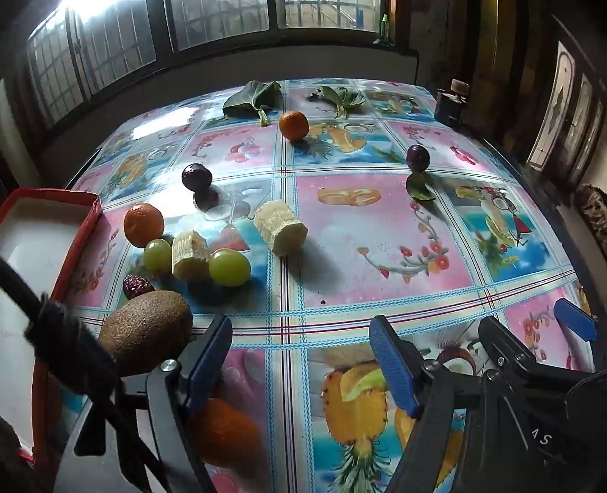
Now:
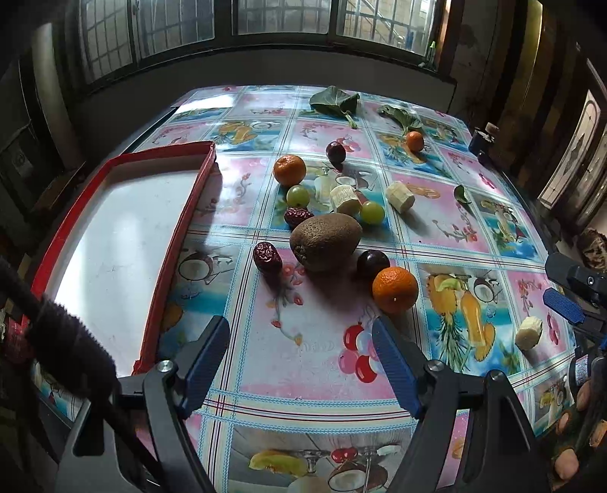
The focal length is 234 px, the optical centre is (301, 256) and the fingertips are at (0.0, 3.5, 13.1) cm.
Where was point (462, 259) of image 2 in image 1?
[414, 317]
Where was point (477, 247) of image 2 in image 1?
[449, 280]
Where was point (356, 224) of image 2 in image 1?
[177, 304]
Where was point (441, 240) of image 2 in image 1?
[369, 289]
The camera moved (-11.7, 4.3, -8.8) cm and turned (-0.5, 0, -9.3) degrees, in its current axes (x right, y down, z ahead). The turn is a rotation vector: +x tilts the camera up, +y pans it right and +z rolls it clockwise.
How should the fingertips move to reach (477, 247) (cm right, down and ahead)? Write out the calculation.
Same point in image 1: (449, 280)
Lens distortion: too large to triangulate
Estimated depth ≈ 22.7 cm
Right of the camera ≈ 21.6 cm
Down from the camera ≈ -1.1 cm
Offset = (right, down, depth) - fingertips = (21.6, -1.1, 22.7) - (0.0, 3.5, 13.1) = (21.6, -4.6, 9.6) cm
Is that point where the fingertips would close? no
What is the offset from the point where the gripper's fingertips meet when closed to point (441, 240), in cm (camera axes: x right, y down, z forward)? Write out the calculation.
Same point in image 1: (369, 289)
Lens distortion: too large to triangulate
Estimated depth ≈ 22.8 cm
Right of the camera ≈ 15.6 cm
Down from the camera ≈ -1.8 cm
Offset = (right, down, depth) - fingertips = (15.6, -1.8, 22.8) - (0.0, 3.5, 13.1) = (15.6, -5.3, 9.7) cm
Is that point where the fingertips would close? no
